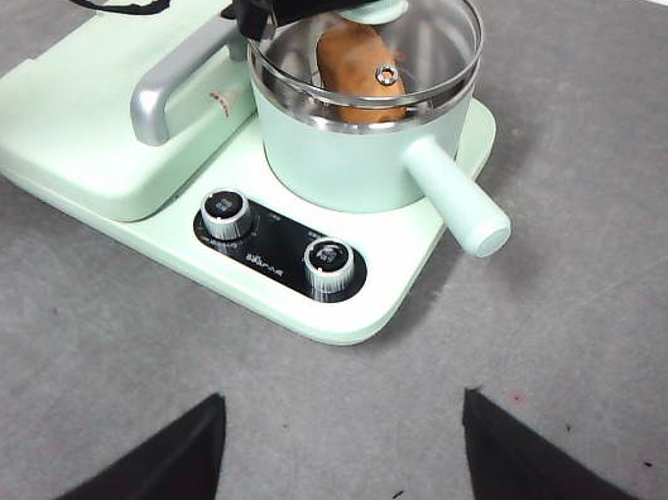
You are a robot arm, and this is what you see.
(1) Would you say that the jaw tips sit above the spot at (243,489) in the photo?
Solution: Yes.
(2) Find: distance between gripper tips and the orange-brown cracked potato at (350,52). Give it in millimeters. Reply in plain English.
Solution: It measures 313 millimetres.
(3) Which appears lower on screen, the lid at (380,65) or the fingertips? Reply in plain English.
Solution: The fingertips are lower in the frame.
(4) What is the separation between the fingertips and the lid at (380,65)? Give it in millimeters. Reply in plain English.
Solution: The gap is 304 millimetres.
